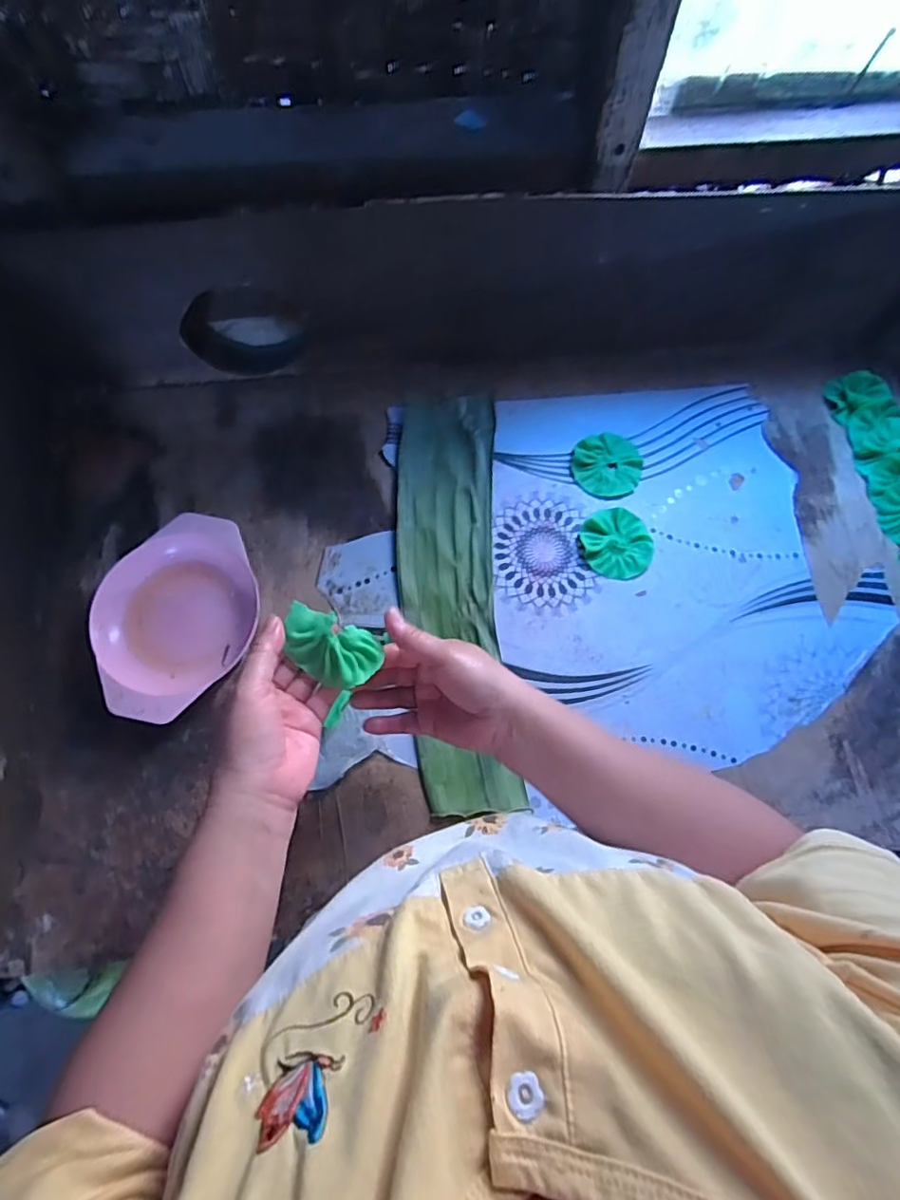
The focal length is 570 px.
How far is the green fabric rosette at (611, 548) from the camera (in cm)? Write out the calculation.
Edge pixels: (578, 544), (653, 544)
True span ≈ 7.6 cm
Span in the image = 653 - 578 = 75 px
Distance from the camera = focal length · true span / span in the image = 570 · 7.6 / 75 = 57.8 cm
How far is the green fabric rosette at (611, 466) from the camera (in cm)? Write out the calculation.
Edge pixels: (569, 466), (643, 466)
True span ≈ 7.8 cm
Span in the image = 643 - 569 = 74 px
Distance from the camera = focal length · true span / span in the image = 570 · 7.8 / 74 = 60.1 cm
